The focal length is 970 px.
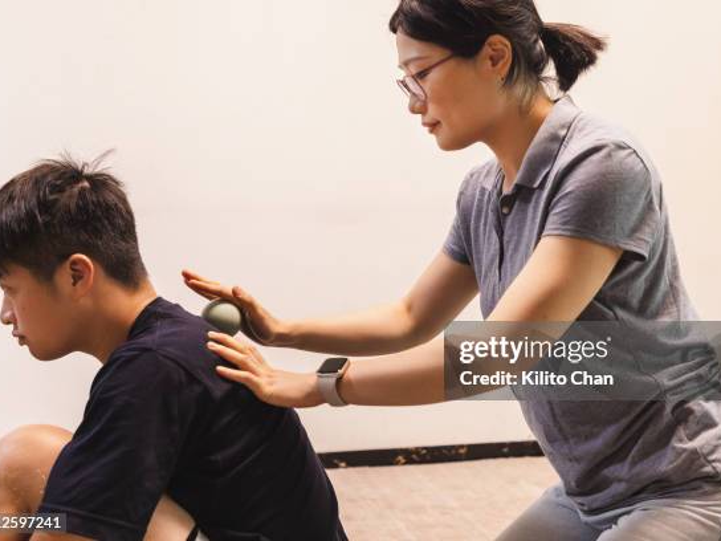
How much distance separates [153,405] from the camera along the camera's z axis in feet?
3.79

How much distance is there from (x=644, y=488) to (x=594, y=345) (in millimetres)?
192

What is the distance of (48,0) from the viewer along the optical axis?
9.76 feet

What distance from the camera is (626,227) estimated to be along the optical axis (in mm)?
1147

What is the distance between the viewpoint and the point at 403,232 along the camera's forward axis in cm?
325

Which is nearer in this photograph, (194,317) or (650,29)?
(194,317)

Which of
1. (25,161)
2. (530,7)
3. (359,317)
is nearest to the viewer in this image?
(530,7)

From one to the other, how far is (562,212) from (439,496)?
1896 millimetres

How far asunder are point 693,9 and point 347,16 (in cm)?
122

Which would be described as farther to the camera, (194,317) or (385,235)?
(385,235)

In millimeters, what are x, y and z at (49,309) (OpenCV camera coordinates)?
(-426, 54, 1341)

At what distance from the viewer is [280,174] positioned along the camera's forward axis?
3.14 metres

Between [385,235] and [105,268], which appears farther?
[385,235]

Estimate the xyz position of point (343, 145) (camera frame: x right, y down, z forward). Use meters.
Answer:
(-0.05, -0.41, 3.17)

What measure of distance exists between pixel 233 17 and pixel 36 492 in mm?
2062

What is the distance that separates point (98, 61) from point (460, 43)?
201 cm

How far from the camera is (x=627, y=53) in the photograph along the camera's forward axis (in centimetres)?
333

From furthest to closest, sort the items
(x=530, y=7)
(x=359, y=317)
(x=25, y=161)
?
(x=25, y=161) > (x=359, y=317) > (x=530, y=7)

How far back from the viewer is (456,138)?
4.27ft

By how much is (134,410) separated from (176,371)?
73 mm

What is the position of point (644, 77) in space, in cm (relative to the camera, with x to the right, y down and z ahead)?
(98, -66, 335)

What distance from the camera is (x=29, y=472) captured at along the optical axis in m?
1.32

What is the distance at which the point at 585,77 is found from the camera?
332cm
